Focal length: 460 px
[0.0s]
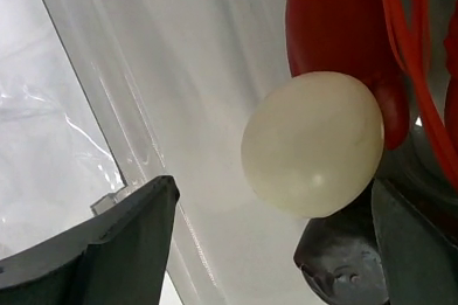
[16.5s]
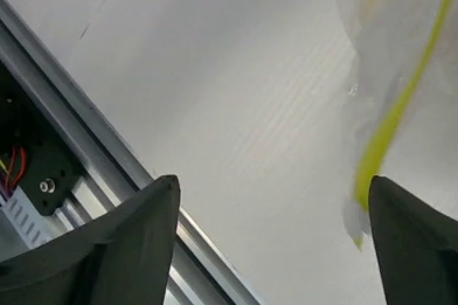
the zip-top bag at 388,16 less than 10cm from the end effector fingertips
nope

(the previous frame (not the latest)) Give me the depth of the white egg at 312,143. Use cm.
14.0cm

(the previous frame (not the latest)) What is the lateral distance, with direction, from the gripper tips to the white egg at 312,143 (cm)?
1.2cm to the right

